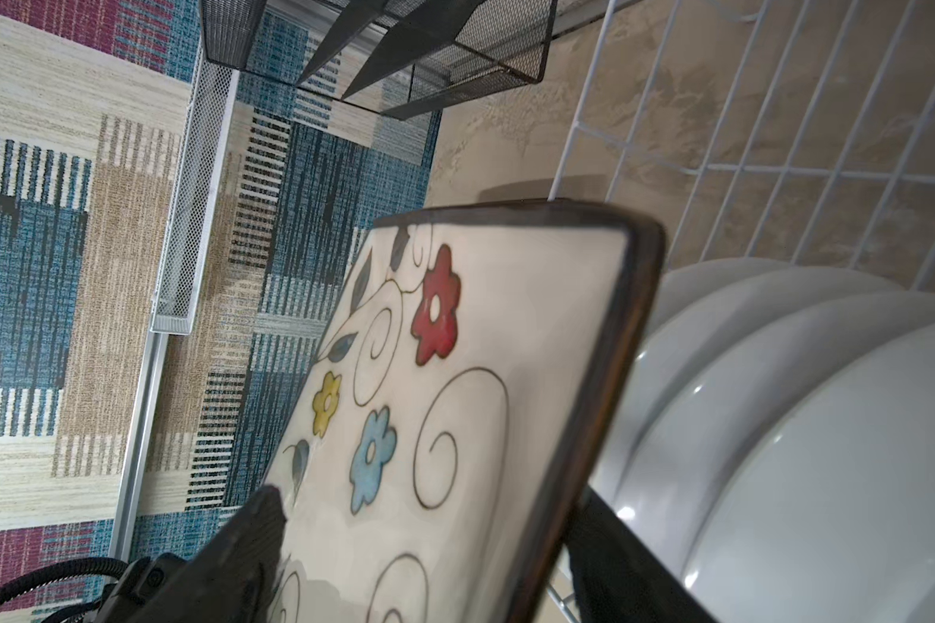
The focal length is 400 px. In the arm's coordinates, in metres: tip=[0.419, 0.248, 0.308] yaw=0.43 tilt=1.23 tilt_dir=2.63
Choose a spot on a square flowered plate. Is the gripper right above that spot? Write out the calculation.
Square flowered plate: at (436, 454)
Where the gripper would land: (444, 510)
Offset right in the picture ≈ -0.006 m
Offset up in the picture ≈ 0.011 m
Picture right, in the arm's axes = (cos(yaw), sin(yaw)) = (cos(0.43), sin(0.43)) = (0.909, 0.417)
Picture up, in the arm's axes = (-sin(yaw), cos(yaw)) = (-0.417, 0.909)
Move = offset right × picture right + offset up × picture up = -0.006 × (0.909, 0.417) + 0.011 × (-0.417, 0.909) = (-0.010, 0.007) m
Target = tip + move = (0.419, 0.248) + (-0.010, 0.007) = (0.409, 0.255) m
Length of the move = √((-0.010)² + 0.007²) = 0.012 m
Lined up (within 0.02 m)? 0.012 < 0.02, so yes
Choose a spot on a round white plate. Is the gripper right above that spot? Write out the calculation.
Round white plate: at (864, 491)
Where the gripper would land: (444, 510)
Offset right in the picture ≈ 0.050 m
Offset up in the picture ≈ 0.003 m
Picture right, in the arm's axes = (cos(yaw), sin(yaw)) = (cos(0.43), sin(0.43)) = (0.909, 0.417)
Picture up, in the arm's axes = (-sin(yaw), cos(yaw)) = (-0.417, 0.909)
Move = offset right × picture right + offset up × picture up = 0.050 × (0.909, 0.417) + 0.003 × (-0.417, 0.909) = (0.044, 0.024) m
Target = tip + move = (0.419, 0.248) + (0.044, 0.024) = (0.463, 0.272) m
Length of the move = √(0.044² + 0.024²) = 0.050 m
Lined up (within 0.02 m)? 0.050 ≥ 0.02, so no
